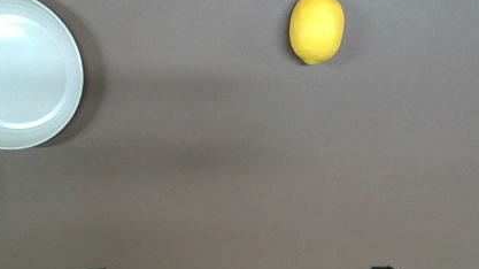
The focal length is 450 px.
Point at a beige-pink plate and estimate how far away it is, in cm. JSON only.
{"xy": [1, 67], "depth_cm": 56.3}
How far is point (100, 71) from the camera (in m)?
0.57
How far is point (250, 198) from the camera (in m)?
0.60
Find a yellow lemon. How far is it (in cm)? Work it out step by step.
Position in the image: (316, 27)
Opposite edges: (288, 25), (345, 25)
Size in pixels = 345 - 288 = 57 px
Real size: about 6.5 cm
Distance = focal length * real size / size in pixels = 450 * 6.5 / 57 = 51.3 cm
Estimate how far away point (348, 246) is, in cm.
61.9
